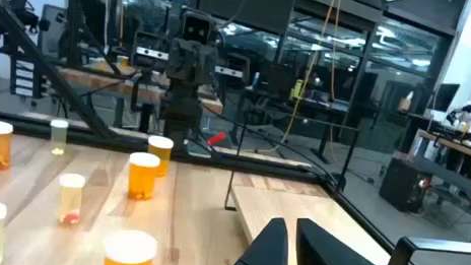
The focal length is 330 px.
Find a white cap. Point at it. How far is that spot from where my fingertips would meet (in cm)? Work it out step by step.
Where the fingertips would meet: pixel (298, 235), depth ≈ 10.9 cm
White cap: pixel (129, 244), depth ≈ 29.6 cm
Ahead = object depth - fingertip depth = 29.6 - 10.9 = 18.7 cm
Right of the fingertips ≈ -13.4 cm
Down from the fingertips ≈ 4.0 cm
Total distance = sqrt(ahead^2 + right^2 + down^2) = sqrt(18.7^2 + (-13.4)^2 + 4.0^2) = 23.4 cm
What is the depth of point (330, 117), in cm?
491.5
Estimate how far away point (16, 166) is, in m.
0.522
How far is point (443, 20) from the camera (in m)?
4.692
